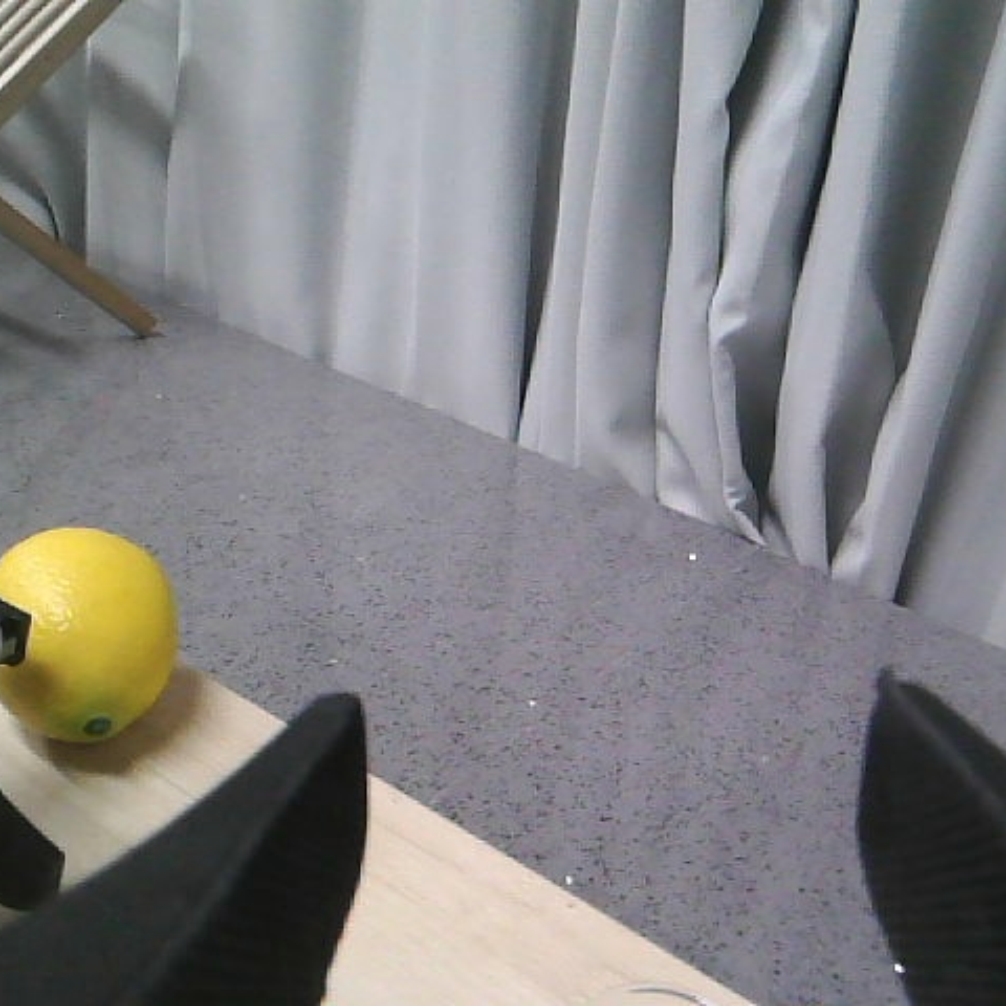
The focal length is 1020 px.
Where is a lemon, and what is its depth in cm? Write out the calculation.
Position in the image: (93, 592)
Edge pixels: (70, 529), (96, 739)
Span in pixels = sqrt((96 - 70)^2 + (739 - 529)^2) = 212 px
Physical span ≈ 7.7 cm
Depth = focal length * physical span / span in pixels = 1020 * 7.7 / 212 = 37.0 cm
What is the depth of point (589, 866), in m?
0.384
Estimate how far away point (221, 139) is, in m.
0.799
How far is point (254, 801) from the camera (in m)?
0.087
